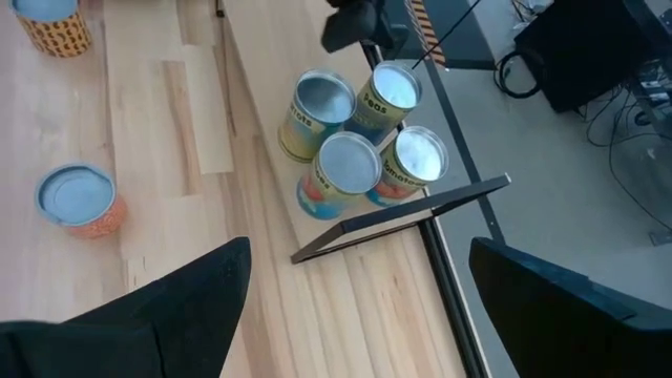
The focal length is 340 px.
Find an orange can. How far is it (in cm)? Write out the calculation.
Pixel: (80, 203)
Endpoints: (65, 227), (100, 170)
Span in the image = sqrt((100 - 65)**2 + (227 - 170)**2) = 67 px
Physical span ~ 6.3 cm
Distance from the camera = focal length * physical span / span in the image = 340 * 6.3 / 67 = 32.0 cm
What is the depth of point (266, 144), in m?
0.435
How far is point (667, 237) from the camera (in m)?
2.129
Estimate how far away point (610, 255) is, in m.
1.948
